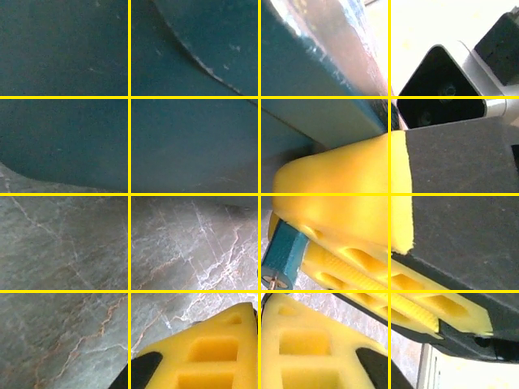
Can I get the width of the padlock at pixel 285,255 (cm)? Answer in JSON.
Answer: {"result_cm": 1.1}
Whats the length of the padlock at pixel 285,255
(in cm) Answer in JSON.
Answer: {"result_cm": 1.9}
